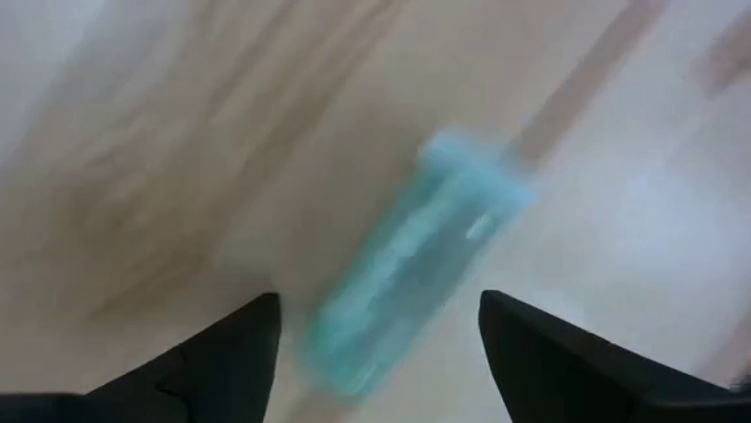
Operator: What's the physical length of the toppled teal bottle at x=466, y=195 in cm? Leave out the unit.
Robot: 7.6
